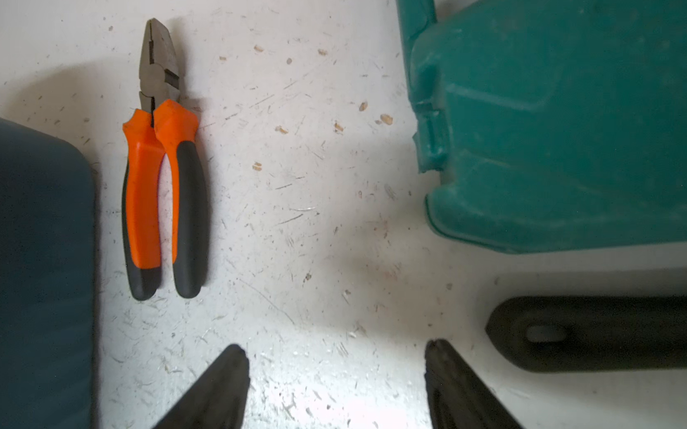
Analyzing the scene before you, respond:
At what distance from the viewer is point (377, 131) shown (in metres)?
0.148

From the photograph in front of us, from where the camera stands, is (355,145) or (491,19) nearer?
(491,19)

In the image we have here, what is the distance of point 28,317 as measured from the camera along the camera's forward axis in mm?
148

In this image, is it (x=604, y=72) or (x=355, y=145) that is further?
(x=355, y=145)

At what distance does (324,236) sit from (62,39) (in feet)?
0.891

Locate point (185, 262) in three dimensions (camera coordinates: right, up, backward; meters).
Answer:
(-0.088, -0.025, -0.150)

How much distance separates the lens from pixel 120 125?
0.190 metres

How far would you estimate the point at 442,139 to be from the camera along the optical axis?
93 mm

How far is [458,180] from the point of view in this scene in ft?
0.284

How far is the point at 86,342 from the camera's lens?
0.173m

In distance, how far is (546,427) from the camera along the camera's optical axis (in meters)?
0.123

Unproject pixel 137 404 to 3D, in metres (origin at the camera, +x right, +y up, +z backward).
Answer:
(-0.128, -0.109, -0.169)

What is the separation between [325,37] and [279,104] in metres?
0.045

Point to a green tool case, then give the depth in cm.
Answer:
(572,110), 8.1 cm

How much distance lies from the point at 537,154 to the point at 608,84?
2.5 cm

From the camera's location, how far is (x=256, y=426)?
150 mm

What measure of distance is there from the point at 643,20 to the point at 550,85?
28 mm

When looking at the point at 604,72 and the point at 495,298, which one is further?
the point at 495,298

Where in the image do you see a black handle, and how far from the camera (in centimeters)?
(616, 333), 10.9 centimeters
